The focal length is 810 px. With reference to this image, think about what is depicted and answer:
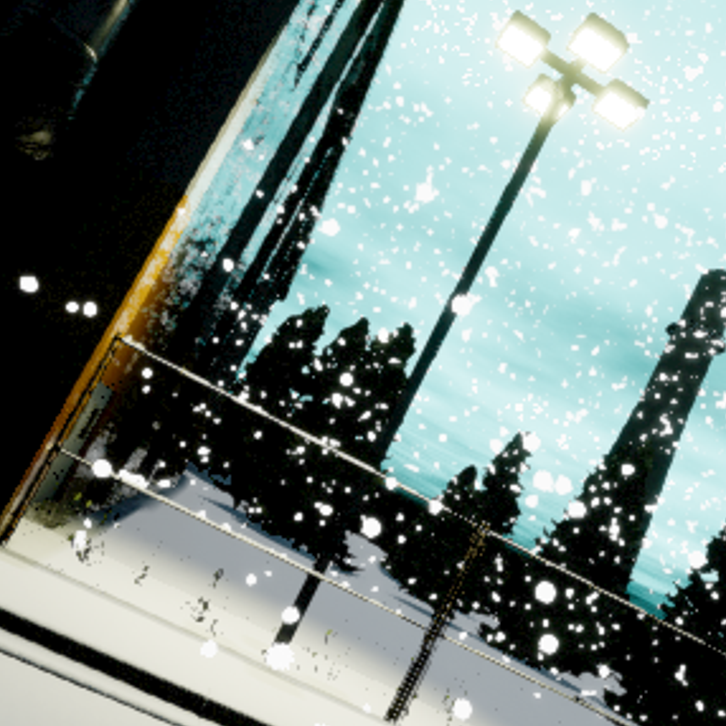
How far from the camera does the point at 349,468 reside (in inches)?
1880

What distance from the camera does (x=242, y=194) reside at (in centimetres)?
1957

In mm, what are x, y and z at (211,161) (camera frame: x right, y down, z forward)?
(-1929, -2573, 11187)

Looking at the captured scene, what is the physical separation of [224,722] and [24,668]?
199cm

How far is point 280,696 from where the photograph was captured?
30.5 ft

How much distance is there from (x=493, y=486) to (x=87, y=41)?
3758cm

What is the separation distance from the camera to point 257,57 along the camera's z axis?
11211 mm

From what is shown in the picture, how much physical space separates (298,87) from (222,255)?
4.38m

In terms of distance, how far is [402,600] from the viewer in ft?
142

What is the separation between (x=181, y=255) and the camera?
15857mm

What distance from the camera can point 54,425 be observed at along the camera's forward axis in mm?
10224

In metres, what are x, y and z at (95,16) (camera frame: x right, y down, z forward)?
(-2.84, -3.67, 9.47)

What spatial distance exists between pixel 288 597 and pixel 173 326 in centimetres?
728

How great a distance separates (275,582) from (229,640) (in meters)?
11.5

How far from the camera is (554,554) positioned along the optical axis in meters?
42.5

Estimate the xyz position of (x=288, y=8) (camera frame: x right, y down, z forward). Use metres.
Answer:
(-0.93, -4.58, 11.36)

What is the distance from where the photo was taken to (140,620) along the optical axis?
9.82 metres
